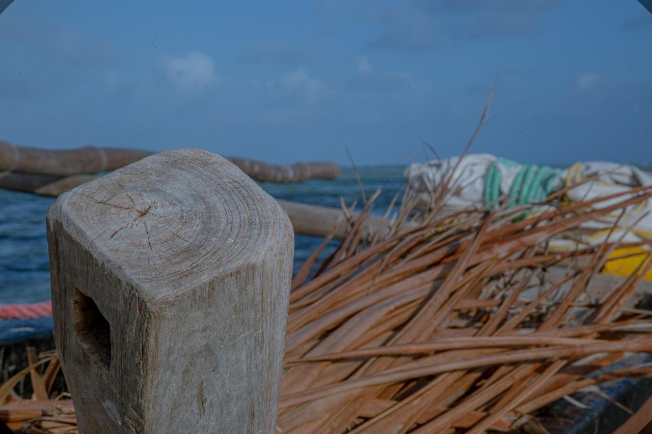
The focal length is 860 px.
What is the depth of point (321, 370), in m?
0.818
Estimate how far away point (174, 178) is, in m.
0.586
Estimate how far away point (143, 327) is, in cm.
50.6
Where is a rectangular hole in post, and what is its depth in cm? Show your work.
Position in the image: (92, 329)
Opposite edges: (76, 288), (107, 369)
Size in the image = sqrt((107 - 76)^2 + (369 - 288)^2) = 87 px
Physical size: about 5.8 cm
Distance from the camera = focal length * physical size / size in the image = 860 * 5.8 / 87 = 57.3 cm
